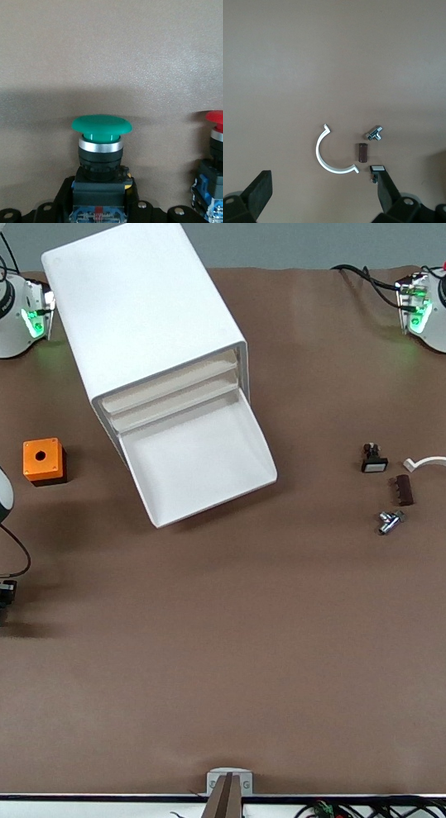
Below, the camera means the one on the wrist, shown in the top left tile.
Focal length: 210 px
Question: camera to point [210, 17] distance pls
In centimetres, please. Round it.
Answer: 14 cm

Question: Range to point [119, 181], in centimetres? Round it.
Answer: 13 cm

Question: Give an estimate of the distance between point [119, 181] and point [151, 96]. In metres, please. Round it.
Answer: 0.06 m

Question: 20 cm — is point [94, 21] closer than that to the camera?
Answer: Yes

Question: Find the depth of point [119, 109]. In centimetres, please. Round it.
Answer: 15 cm

